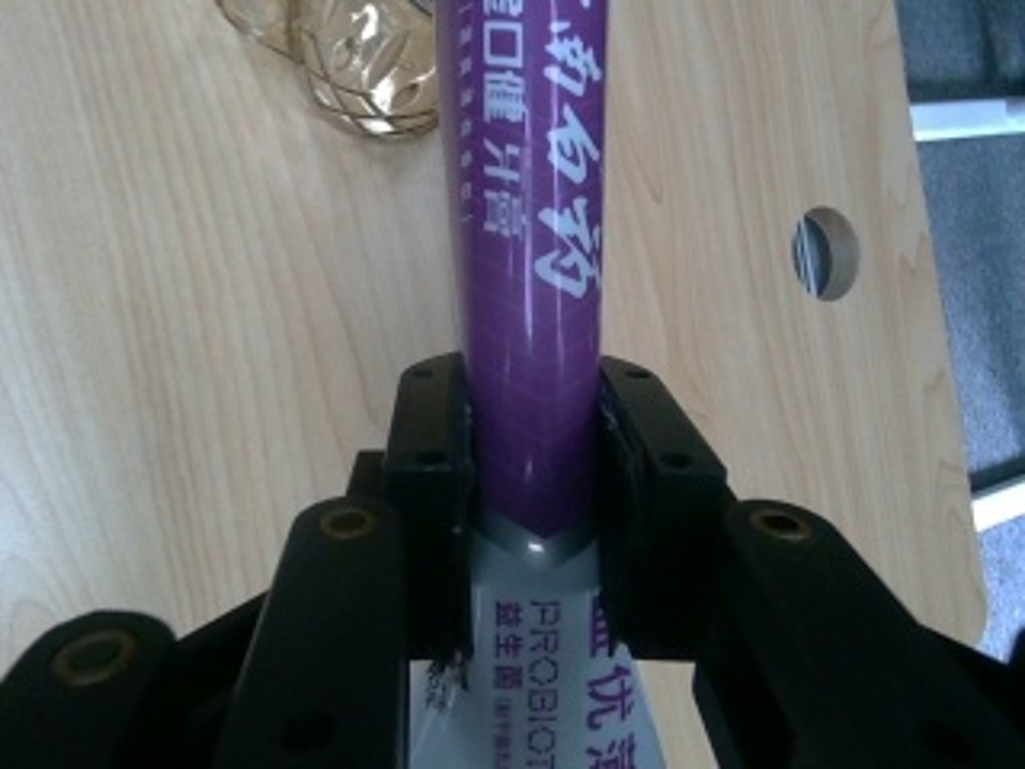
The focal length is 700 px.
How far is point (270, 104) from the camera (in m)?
0.258
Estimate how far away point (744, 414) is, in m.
0.346
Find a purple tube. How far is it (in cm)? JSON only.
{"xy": [523, 46], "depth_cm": 7.6}
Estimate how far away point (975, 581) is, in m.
0.414
